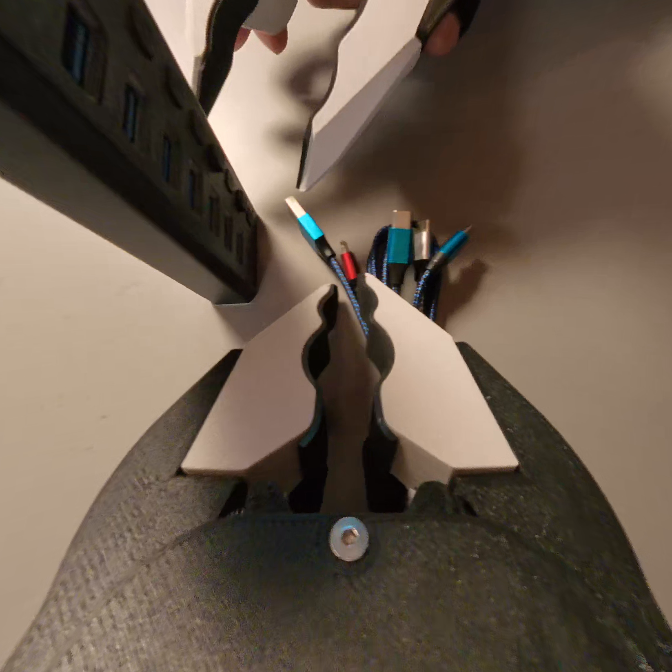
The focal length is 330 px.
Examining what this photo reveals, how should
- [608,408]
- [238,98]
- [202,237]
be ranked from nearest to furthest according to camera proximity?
[202,237] < [608,408] < [238,98]

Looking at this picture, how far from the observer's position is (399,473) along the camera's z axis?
7.7 centimetres

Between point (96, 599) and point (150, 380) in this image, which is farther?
point (150, 380)

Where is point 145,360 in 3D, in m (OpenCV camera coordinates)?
(-0.087, 0.011, 0.156)

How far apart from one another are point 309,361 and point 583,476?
7.1 cm

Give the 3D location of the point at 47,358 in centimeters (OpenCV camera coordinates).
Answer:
(-13.2, 0.9, 15.8)

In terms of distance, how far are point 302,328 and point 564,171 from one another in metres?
0.166

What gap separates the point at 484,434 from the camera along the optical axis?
7.1 centimetres

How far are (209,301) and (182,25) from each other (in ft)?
0.538

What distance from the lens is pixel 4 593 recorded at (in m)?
0.145

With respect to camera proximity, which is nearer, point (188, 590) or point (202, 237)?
point (188, 590)

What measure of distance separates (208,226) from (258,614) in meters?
0.095

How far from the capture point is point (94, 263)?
6.43 inches

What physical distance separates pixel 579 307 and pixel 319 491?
0.148 meters

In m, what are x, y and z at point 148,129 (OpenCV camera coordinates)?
(-0.040, -0.045, 0.070)

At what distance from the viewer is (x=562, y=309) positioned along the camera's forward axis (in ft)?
0.504

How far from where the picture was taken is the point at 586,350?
0.494 feet

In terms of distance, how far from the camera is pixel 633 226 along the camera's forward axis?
15.8cm

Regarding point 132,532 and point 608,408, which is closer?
point 132,532

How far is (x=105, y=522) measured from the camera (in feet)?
0.196

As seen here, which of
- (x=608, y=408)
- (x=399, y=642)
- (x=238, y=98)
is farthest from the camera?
(x=238, y=98)

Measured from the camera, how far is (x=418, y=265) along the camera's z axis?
148 millimetres
